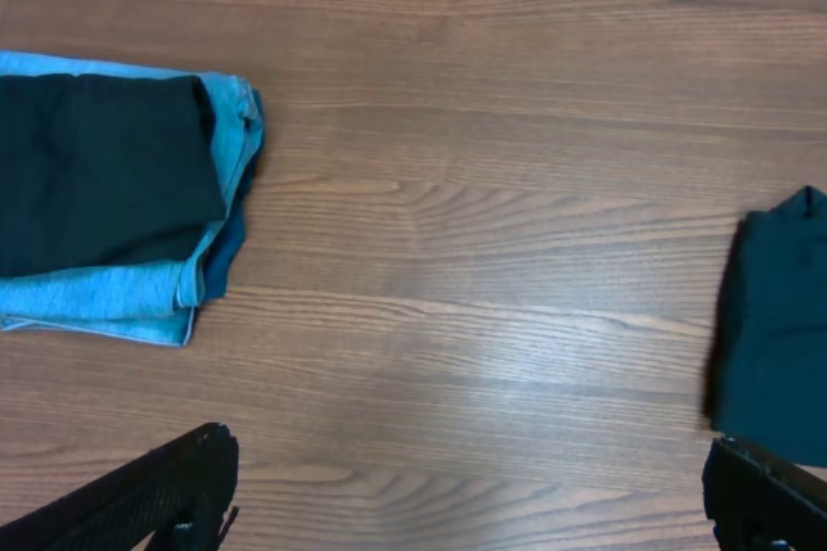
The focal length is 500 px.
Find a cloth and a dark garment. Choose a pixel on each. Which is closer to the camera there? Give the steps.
Cloth: pixel (815, 375), depth ≈ 44.6 cm
Dark garment: pixel (103, 193), depth ≈ 39.5 cm
Compare the depths: 39.5 < 44.6
Closer to the camera: dark garment
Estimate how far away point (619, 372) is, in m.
0.476
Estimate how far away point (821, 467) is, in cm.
44.6
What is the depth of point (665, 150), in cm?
53.1
